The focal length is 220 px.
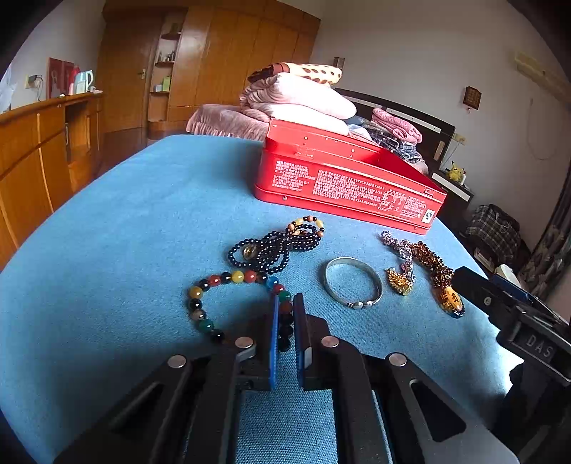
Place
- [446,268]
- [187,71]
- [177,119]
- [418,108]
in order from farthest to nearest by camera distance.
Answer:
[177,119] → [187,71] → [418,108] → [446,268]

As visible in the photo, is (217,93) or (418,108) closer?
(418,108)

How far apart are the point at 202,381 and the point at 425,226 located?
30.4 cm

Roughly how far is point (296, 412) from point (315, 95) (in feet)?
4.444

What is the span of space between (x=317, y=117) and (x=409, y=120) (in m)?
1.718

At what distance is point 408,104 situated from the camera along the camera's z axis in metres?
1.983

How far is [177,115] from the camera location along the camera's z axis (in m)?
2.552

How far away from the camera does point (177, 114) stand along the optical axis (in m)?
2.534

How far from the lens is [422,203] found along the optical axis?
23.7cm

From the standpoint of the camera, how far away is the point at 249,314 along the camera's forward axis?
122 millimetres

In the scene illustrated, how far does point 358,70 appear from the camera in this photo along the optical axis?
2.335m

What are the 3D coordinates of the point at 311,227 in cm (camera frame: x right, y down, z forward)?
(2.2, -1.3, 18.1)

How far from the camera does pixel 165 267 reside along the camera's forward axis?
13.4 centimetres

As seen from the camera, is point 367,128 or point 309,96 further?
point 367,128

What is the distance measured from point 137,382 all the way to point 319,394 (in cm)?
9.1

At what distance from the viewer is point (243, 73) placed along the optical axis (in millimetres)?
2620

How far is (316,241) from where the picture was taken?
18.0 centimetres

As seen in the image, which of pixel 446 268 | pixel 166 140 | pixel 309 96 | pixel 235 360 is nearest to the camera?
pixel 235 360

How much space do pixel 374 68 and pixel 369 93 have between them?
1.414ft

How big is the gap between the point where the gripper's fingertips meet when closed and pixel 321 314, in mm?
25

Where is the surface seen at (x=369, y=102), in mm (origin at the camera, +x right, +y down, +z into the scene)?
(1144, -1925, 2381)

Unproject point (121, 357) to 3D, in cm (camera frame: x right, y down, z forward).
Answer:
(-8.5, 5.9, 7.8)

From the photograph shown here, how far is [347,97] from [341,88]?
0.731 feet

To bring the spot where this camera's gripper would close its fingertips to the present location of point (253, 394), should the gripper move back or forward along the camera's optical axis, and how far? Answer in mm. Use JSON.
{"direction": "back", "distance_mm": 46}

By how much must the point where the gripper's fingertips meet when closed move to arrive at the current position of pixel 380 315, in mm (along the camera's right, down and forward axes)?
(68, 17, 10)

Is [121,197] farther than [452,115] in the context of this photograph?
No

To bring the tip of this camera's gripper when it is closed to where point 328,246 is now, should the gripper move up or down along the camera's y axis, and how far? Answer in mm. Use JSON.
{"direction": "up", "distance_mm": 32}
